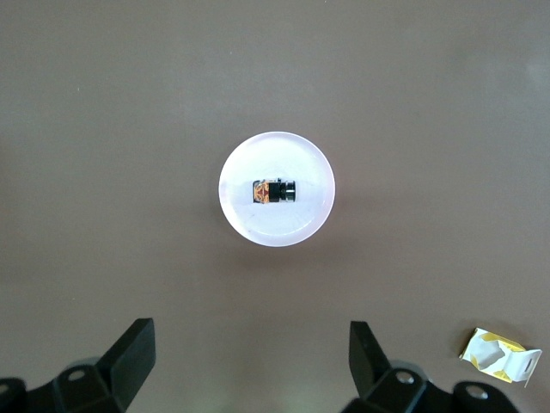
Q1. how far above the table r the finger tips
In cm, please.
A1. 39.7

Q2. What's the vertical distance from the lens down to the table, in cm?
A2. 54.6

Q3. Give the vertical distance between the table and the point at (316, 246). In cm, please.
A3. 0.0

